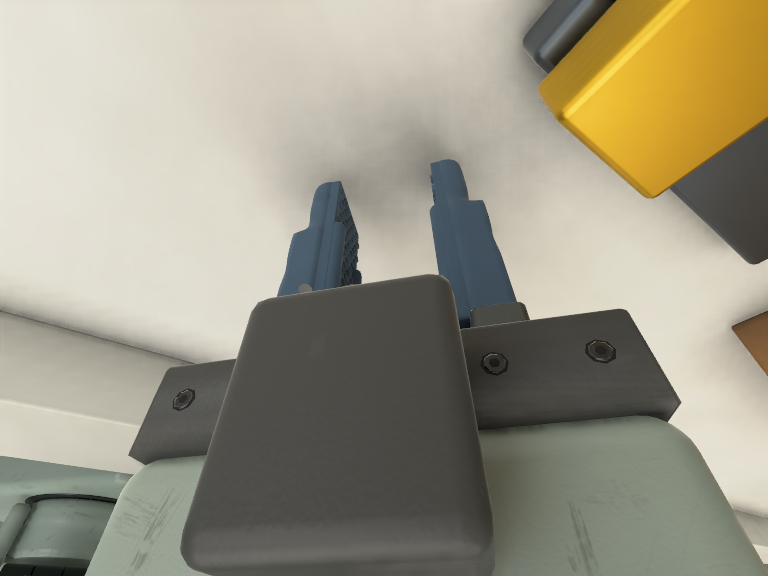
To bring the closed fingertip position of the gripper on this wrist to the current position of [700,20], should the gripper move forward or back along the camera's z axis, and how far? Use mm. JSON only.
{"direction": "back", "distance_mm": 68}

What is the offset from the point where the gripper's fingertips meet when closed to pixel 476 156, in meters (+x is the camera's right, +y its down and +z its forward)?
(0.035, -0.019, 0.002)

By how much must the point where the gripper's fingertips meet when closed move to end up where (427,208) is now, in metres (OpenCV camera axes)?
(0.017, -0.002, 0.021)

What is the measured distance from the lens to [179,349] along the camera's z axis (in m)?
0.26

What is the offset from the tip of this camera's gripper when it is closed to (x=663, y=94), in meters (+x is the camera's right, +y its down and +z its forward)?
(0.069, -0.015, -0.056)

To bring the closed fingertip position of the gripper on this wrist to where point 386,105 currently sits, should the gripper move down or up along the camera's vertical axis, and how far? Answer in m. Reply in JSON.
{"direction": "up", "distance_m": 0.032}

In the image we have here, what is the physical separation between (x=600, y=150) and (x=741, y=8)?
3.8cm

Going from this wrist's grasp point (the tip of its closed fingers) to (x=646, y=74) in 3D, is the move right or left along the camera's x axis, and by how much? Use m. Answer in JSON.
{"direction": "right", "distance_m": 0.062}

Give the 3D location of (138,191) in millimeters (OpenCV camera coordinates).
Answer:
(-106, -42, 166)

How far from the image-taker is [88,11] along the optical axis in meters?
0.12

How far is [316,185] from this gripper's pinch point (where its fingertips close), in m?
0.04

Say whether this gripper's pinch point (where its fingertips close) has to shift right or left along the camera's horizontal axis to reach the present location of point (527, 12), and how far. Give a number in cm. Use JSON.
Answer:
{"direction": "right", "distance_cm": 4.2}

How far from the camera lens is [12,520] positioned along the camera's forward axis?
0.52 meters

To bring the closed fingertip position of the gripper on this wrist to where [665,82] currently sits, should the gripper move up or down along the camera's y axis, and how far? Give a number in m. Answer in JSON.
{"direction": "up", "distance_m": 0.017}

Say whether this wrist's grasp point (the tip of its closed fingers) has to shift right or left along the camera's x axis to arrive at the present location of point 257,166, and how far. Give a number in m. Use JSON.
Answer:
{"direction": "left", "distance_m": 0.055}

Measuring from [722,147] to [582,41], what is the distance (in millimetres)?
51

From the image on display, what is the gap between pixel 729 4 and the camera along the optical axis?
0.278 feet

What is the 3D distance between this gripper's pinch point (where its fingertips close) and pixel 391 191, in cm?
1.6

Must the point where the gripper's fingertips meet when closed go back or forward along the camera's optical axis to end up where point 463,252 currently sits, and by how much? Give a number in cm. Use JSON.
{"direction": "back", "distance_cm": 5.1}

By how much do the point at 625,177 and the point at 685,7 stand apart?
0.04m
